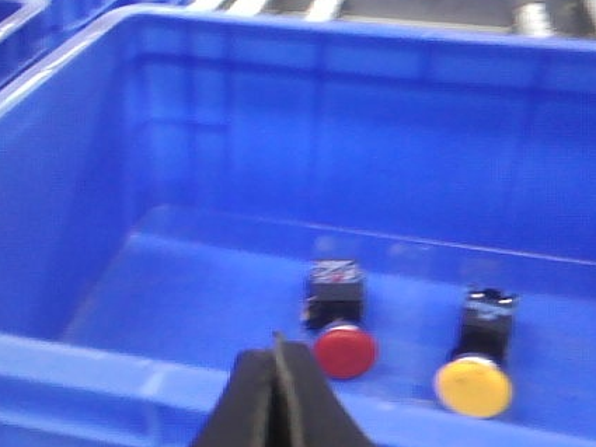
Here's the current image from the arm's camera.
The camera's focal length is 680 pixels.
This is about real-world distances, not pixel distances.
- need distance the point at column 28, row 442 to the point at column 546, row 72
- Roughly 13.4 inches
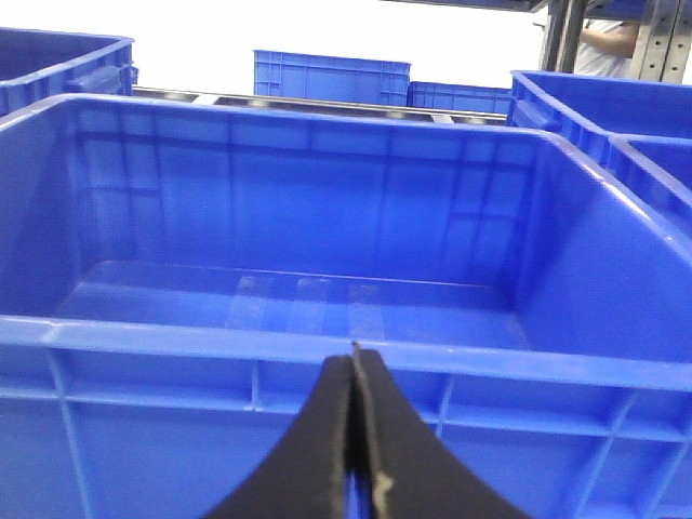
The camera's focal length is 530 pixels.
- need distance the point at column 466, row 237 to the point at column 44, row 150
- Roughly 13.6 inches
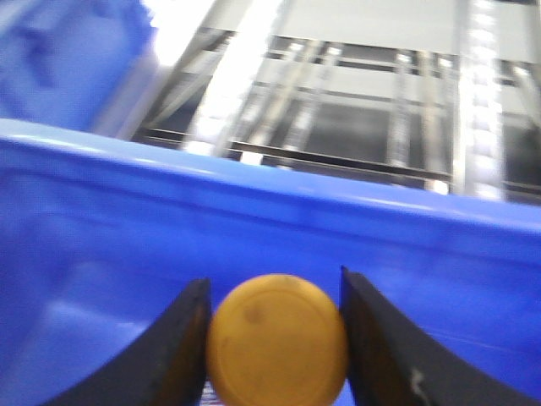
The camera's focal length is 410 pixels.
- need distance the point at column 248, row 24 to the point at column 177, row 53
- Roughly 4.9 inches
